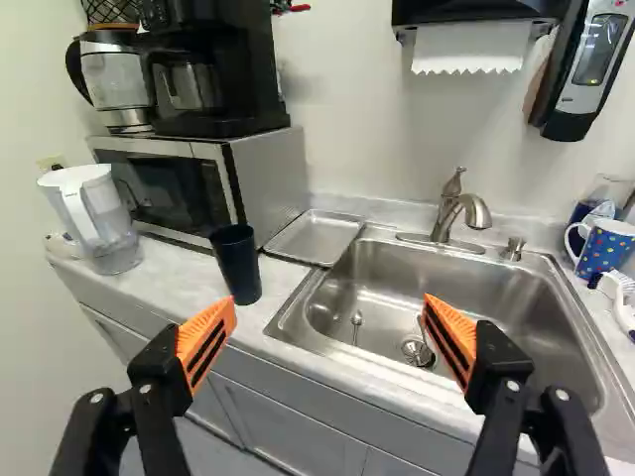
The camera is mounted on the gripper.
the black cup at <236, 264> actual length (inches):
7.3
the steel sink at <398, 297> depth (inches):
31.7
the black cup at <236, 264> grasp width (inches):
3.0
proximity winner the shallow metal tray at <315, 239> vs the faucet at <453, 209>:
faucet
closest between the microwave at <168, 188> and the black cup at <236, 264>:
black cup
